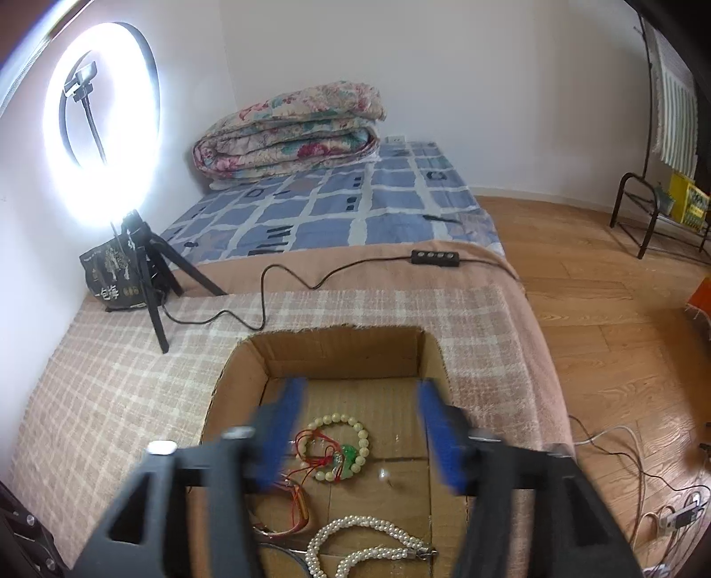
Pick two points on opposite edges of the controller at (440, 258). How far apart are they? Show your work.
Real size: about 7.1 cm
Edges: (410, 257), (460, 260)
Size in the image = sqrt((460 - 410)^2 + (260 - 257)^2) = 50 px
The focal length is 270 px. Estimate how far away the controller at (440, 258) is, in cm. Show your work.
Distance = focal length * real size / size in the image = 270 * 7.1 / 50 = 38.3 cm
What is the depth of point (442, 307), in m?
0.31
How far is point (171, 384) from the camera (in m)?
0.28
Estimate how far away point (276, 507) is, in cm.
16.8
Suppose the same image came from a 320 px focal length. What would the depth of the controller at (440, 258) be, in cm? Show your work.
Distance = focal length * real size / size in the image = 320 * 7.1 / 50 = 45.4 cm
